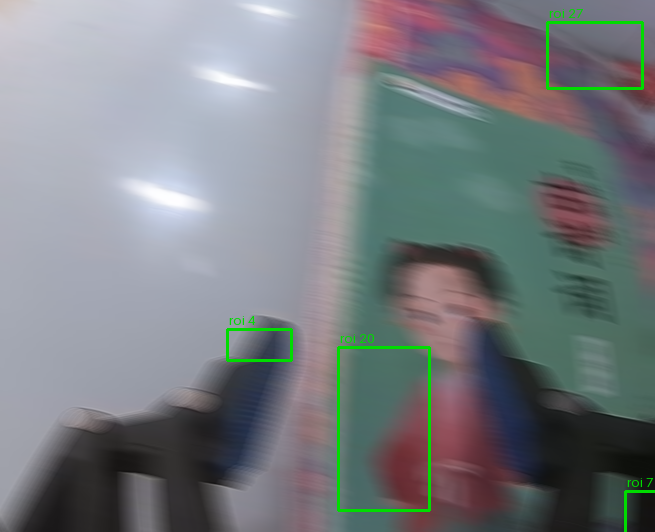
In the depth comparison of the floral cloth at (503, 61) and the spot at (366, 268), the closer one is the spot at (366, 268).
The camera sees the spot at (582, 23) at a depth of 37.0 cm.
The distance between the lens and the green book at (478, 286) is 14.4 cm.
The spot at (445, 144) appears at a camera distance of 16.8 cm.
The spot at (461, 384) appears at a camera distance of 12.7 cm.
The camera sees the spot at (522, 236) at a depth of 15.8 cm.
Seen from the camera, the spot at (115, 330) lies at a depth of 15.0 cm.
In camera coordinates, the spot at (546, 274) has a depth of 15.2 cm.
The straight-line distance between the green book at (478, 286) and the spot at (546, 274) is 4.0 cm.
